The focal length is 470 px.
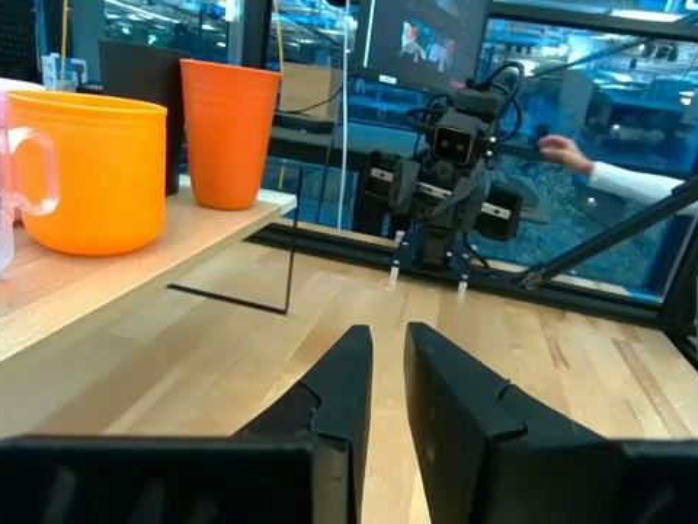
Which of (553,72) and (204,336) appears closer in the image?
(204,336)

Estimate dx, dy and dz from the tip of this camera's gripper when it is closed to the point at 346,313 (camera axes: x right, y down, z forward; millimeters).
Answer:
(-12, 45, 482)

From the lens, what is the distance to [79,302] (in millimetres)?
235

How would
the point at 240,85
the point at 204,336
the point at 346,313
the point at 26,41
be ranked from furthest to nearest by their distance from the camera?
1. the point at 26,41
2. the point at 346,313
3. the point at 204,336
4. the point at 240,85

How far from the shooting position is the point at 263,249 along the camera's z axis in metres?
0.765

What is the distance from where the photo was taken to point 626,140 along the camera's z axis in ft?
6.157

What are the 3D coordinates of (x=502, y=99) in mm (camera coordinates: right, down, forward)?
(186, -197, 573)

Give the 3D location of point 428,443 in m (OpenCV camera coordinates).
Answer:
(0.014, 0.033, 0.085)

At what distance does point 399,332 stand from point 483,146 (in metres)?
0.238

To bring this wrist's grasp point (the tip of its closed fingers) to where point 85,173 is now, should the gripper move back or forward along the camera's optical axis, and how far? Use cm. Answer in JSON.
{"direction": "forward", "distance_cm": 14.7}

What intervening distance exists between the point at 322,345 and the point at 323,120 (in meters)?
0.773

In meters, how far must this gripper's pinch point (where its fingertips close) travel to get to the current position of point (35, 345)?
0.170

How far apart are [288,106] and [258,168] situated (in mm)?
818

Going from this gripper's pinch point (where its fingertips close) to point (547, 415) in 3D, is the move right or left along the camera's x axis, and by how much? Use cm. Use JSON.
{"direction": "right", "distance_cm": 1.8}

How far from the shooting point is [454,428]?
0.070 metres

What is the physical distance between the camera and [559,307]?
0.707 m

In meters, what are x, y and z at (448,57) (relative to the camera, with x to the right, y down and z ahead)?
(0.200, -0.412, 0.951)

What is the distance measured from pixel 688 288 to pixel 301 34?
908mm

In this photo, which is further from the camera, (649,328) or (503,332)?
(649,328)

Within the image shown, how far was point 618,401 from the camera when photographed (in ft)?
1.617

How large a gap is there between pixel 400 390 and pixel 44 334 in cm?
32.3

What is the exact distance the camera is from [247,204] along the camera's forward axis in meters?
0.439

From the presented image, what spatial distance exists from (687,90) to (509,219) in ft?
5.800

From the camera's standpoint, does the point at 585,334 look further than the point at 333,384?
Yes

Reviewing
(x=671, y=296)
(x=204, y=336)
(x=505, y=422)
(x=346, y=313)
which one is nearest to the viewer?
(x=505, y=422)

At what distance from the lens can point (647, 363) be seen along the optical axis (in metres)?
0.582

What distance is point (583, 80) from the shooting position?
182.7 cm
